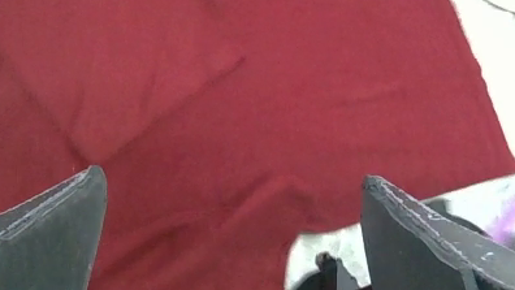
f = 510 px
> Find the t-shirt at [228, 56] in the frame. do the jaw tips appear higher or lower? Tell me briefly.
In the frame, the jaw tips appear lower than the t-shirt at [228, 56].
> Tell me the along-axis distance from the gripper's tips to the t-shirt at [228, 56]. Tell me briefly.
About 280mm along the axis.
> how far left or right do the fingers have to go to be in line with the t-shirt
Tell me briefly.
Probably 20mm left.
